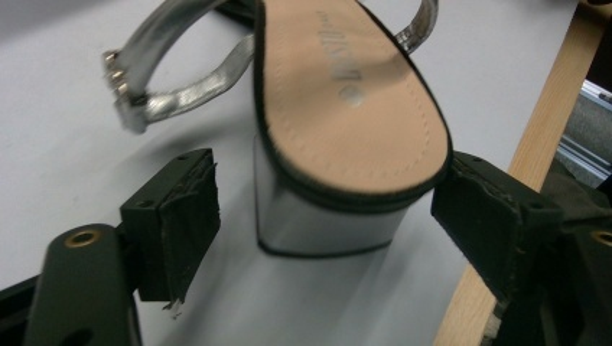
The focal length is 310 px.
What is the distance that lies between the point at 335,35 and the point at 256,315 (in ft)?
0.31

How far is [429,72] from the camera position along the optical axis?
176 millimetres

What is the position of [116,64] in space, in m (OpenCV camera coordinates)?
(-0.056, -0.032, 0.092)

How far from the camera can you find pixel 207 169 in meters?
0.09

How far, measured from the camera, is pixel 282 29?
3.97 inches

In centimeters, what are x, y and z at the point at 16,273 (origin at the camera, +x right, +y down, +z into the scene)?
(-9.0, 3.1, 9.7)

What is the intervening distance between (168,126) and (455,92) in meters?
0.15

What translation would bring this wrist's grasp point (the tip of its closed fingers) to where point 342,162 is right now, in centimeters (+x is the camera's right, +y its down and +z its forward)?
(-0.1, -0.5, -3.8)

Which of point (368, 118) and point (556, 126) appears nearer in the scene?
point (368, 118)

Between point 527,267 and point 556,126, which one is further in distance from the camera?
point 556,126

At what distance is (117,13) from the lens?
0.521ft

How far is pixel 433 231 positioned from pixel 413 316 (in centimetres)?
3.5

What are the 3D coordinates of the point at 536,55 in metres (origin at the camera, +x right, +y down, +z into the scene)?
(0.150, -0.077, 0.203)

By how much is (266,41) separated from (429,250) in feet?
0.32

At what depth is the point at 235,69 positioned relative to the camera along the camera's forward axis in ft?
0.41

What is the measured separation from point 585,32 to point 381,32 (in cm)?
23.2

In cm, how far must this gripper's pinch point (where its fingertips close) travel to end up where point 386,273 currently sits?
4.0

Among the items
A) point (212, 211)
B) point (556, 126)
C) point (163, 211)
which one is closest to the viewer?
point (163, 211)

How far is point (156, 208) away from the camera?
6.6 centimetres

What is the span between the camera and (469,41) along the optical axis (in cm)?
19.8

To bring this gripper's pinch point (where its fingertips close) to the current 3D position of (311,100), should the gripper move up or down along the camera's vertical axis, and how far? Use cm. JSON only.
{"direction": "up", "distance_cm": 2.1}

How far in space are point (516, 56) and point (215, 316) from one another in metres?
0.23

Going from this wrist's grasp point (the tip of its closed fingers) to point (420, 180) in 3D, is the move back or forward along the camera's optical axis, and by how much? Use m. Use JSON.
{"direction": "back", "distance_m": 0.037}

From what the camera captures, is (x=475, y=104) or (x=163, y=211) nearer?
(x=163, y=211)

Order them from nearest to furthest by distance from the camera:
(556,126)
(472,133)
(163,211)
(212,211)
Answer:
(163,211) → (212,211) → (472,133) → (556,126)

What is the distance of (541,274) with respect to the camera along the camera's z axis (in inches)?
2.69

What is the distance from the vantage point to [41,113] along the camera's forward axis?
125 millimetres
